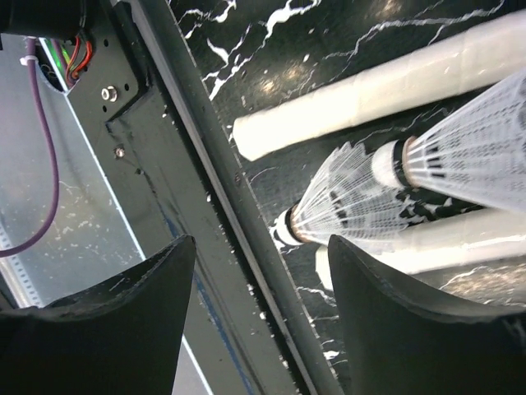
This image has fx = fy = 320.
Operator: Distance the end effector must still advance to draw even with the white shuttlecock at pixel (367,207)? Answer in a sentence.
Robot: In the gripper's forward direction, the gap from the tips to the white shuttlecock at pixel (367,207) measures 0.05 m.
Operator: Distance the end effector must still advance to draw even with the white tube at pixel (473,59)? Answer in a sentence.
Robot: In the gripper's forward direction, the gap from the tips to the white tube at pixel (473,59) measures 0.05 m.
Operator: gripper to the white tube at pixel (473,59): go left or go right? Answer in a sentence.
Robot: To bring the tool in line with the white tube at pixel (473,59), nudge it right.
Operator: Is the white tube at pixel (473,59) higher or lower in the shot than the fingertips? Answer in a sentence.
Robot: The white tube at pixel (473,59) is higher in the shot.
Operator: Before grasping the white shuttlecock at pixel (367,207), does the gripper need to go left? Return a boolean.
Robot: false
